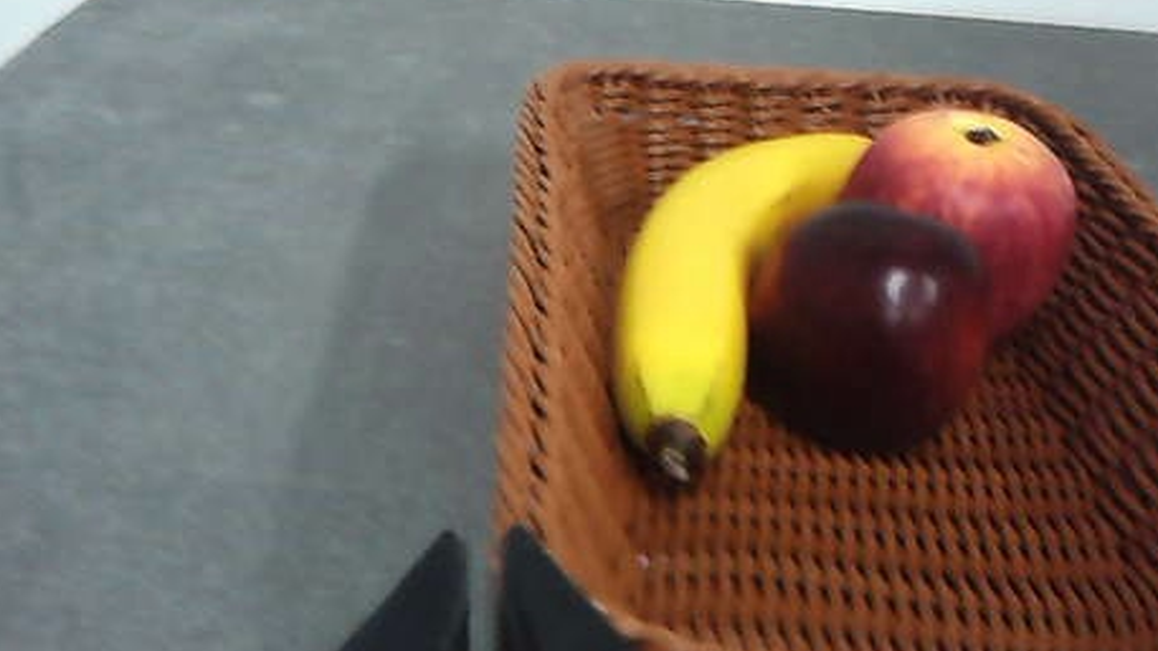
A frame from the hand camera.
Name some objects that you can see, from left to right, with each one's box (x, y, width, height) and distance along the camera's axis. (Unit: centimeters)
yellow banana: [613, 132, 256, 354]; 30.0 cm
dark red apple: [748, 203, 243, 250]; 30.0 cm
dark red apple: [841, 109, 236, 230]; 33.6 cm

